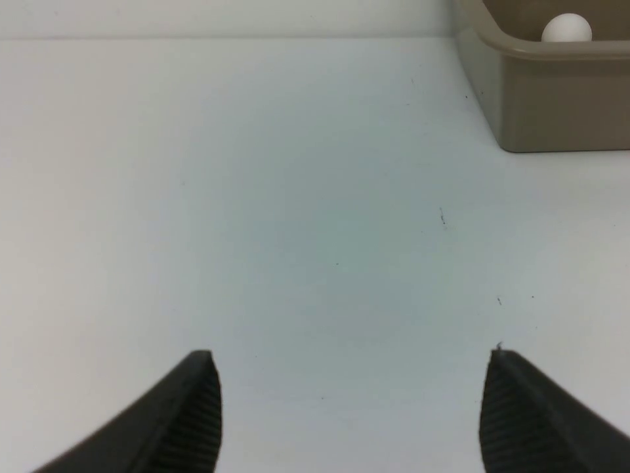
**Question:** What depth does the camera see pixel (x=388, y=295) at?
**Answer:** 320 mm

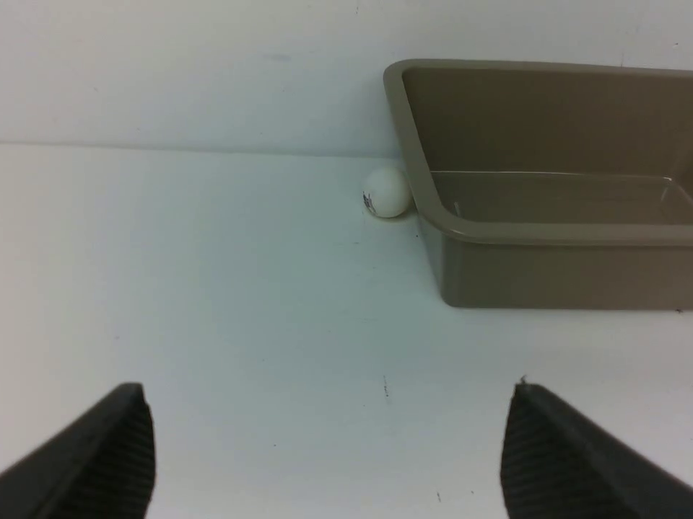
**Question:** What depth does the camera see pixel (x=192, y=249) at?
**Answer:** 476 mm

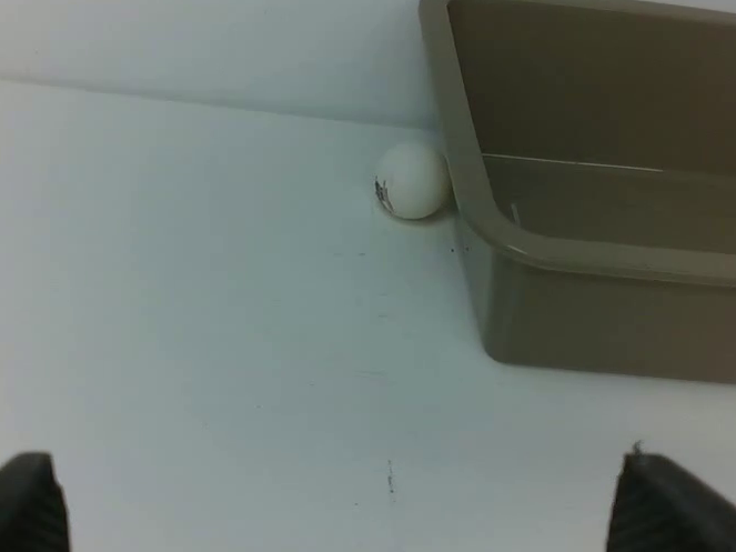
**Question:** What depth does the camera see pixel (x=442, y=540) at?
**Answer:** 383 mm

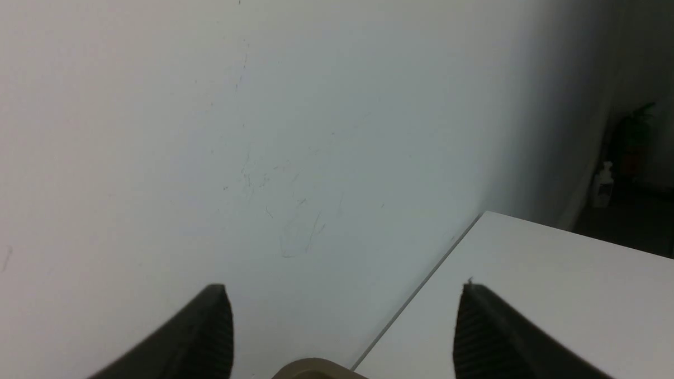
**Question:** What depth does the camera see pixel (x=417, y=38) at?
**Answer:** 483 mm

